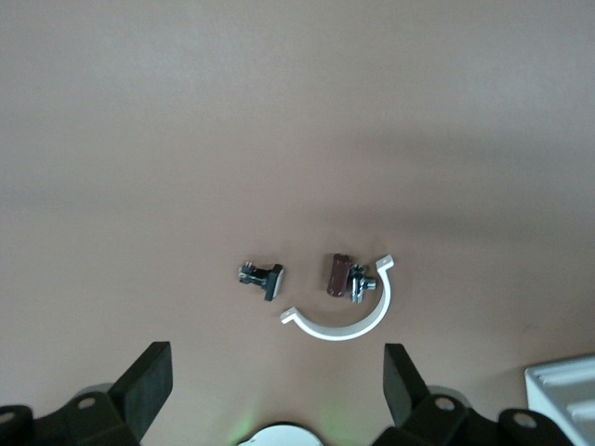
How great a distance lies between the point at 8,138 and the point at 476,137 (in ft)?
2.14

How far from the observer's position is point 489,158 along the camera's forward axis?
0.50 metres

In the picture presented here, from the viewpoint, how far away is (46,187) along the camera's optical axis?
0.53 meters

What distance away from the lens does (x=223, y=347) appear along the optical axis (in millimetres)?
617

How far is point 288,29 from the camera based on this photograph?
1.476ft

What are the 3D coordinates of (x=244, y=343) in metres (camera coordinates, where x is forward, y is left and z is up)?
(0.613, 0.095, -0.198)

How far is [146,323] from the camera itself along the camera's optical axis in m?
0.60

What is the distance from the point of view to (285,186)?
51.9cm

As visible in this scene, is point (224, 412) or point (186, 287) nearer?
point (186, 287)

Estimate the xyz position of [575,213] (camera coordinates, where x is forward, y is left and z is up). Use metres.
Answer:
(0.522, -0.403, 0.020)

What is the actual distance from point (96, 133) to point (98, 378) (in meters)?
0.44

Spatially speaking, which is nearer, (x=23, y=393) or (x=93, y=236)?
(x=93, y=236)

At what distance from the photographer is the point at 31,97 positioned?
1.590 feet

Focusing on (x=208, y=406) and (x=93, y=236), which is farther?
(x=208, y=406)

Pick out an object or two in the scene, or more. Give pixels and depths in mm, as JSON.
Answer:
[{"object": "white C-shaped clamp", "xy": [358, 321], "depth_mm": 593}, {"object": "table", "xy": [276, 385], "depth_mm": 642}]

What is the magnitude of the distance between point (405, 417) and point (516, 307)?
0.56 metres

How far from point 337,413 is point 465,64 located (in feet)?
1.99

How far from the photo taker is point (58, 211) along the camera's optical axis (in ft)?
1.77
